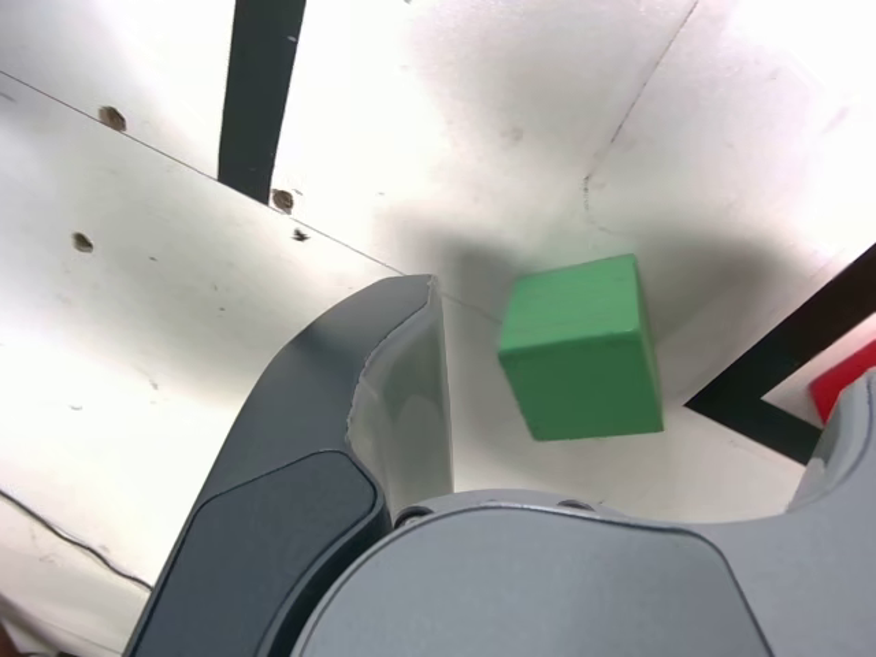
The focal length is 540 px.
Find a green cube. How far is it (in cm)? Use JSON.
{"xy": [576, 355], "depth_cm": 14.6}
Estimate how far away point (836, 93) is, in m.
0.128
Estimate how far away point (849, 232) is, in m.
0.146
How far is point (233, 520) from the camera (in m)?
0.070
